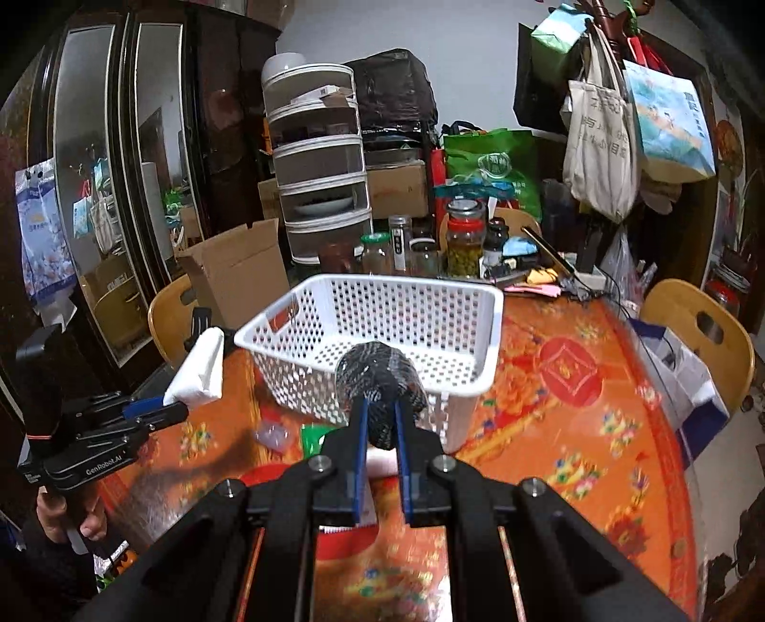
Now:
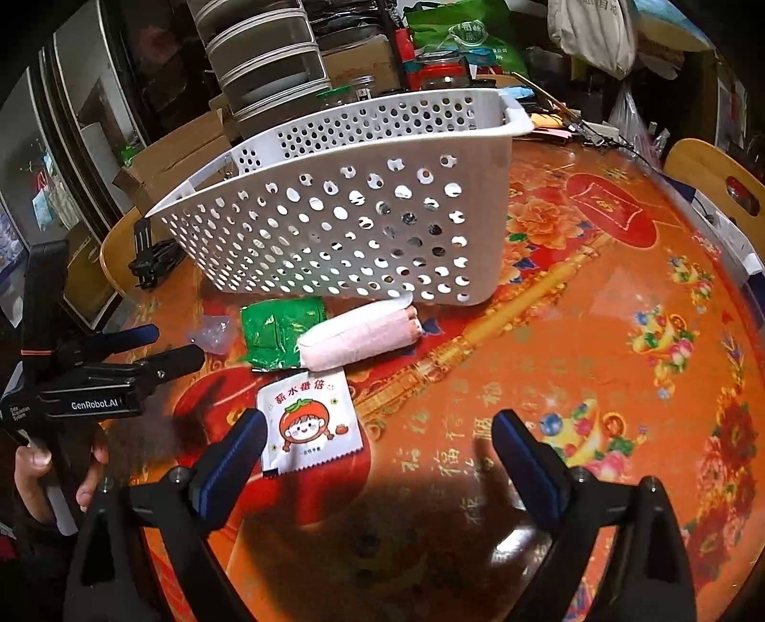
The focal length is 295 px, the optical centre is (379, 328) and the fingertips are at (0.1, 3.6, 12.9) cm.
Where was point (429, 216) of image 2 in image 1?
[429, 413]
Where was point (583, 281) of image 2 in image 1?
[525, 437]
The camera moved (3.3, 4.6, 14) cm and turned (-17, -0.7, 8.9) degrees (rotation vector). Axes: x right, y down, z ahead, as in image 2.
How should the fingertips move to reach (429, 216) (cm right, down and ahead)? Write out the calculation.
Match in image 1: (429, 413)
Lens distortion: too large to triangulate
Depth: about 13.4 cm
Right of the camera: about 2.4 cm
Down from the camera: about -5.4 cm
Offset = (right, down, depth) - fingertips = (2.4, -5.4, 13.4) - (0.1, 3.6, 12.9) = (2.3, -9.0, 0.5) cm
Is that point where the fingertips would close? no
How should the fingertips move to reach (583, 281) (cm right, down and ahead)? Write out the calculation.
Match in image 1: (525, 437)
Lens distortion: too large to triangulate
Depth: about 18.9 cm
Right of the camera: about 16.1 cm
Down from the camera: about -3.7 cm
Offset = (right, down, depth) - fingertips = (16.1, -3.7, 18.9) - (0.1, 3.6, 12.9) = (16.0, -7.3, 6.0) cm
Is that point where the fingertips would close? no
